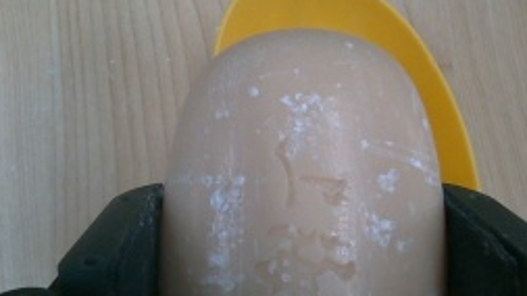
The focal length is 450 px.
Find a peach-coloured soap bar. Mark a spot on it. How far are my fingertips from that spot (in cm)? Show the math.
Where the fingertips would meet: at (297, 219), depth ~ 11.2 cm
Peach-coloured soap bar: at (303, 222), depth ~ 6.9 cm
Forward = object depth - fingertip depth = 6.9 - 11.2 = -4.3 cm
Right of the fingertips ~ -0.3 cm
Down from the fingertips ~ -0.2 cm
Total distance = sqrt(forward**2 + right**2 + down**2) = sqrt((-4.3)**2 + (-0.3)**2 + (-0.2)**2) = 4.3 cm
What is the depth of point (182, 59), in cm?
19.8
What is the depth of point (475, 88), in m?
0.20
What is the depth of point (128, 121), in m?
0.19
